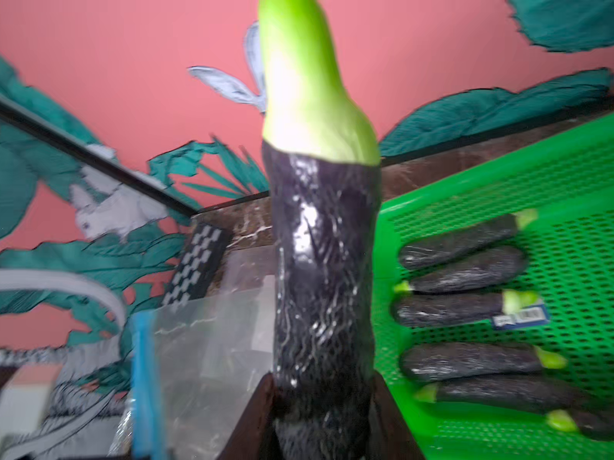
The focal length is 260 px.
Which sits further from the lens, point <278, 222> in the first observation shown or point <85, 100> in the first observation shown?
point <85, 100> in the first observation shown
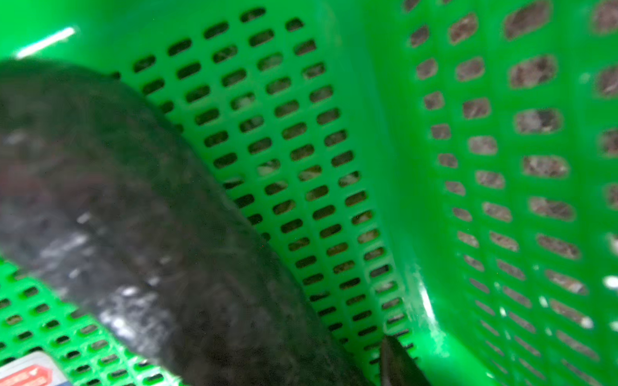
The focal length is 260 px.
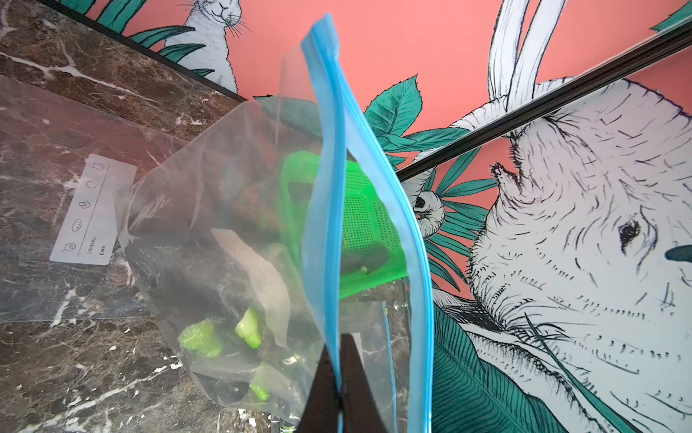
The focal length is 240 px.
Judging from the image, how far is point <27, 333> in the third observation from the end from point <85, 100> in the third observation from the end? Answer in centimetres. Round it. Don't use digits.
forty-nine centimetres
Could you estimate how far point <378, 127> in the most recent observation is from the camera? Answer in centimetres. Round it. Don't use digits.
seventy centimetres
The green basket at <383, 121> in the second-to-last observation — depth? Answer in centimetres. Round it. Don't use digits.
eight centimetres
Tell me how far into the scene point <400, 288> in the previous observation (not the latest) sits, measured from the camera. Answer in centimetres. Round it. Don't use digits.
ten centimetres
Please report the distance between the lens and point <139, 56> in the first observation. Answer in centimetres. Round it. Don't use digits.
forty-four centimetres
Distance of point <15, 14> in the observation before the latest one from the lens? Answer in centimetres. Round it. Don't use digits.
seven centimetres
